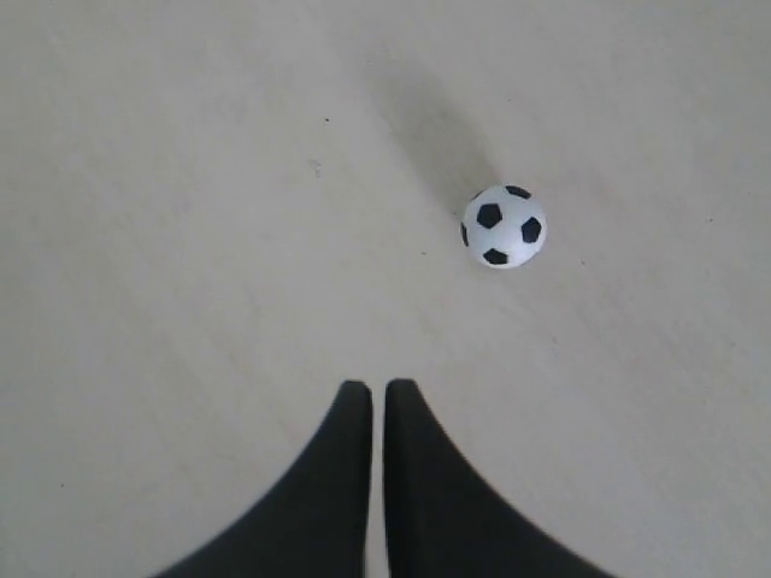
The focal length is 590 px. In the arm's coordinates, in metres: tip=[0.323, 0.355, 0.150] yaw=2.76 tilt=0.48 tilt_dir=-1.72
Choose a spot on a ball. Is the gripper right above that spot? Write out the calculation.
Ball: pixel (504, 222)
Where the gripper would land: (413, 371)
Error right in the picture ~ 0.036 m
Error up in the picture ~ 0.061 m
Picture right, in the arm's axes = (cos(yaw), sin(yaw)) = (cos(2.76), sin(2.76)) = (-0.928, 0.372)
Picture up, in the arm's axes = (-sin(yaw), cos(yaw)) = (-0.372, -0.928)
Move = error right * picture right + error up * picture up = 0.036 * (-0.928, 0.372) + 0.061 * (-0.372, -0.928) = (-0.056, -0.043) m
Target = tip + move = (0.323, 0.355) + (-0.056, -0.043) = (0.267, 0.312) m
Length of the move = sqrt((-0.056)**2 + (-0.043)**2) = 0.071 m
Lined up (within 0.02 m)? 0.071 >= 0.02, so no
